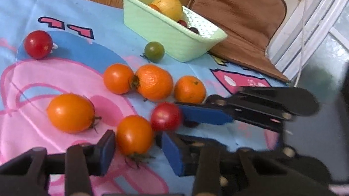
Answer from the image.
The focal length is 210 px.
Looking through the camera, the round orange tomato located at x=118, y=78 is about 19.9 cm away.
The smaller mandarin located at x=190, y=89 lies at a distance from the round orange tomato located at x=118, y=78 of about 8.1 cm.
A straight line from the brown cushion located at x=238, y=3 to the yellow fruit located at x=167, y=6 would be 25.7 cm long.
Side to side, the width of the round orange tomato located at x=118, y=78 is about 3.0 cm.
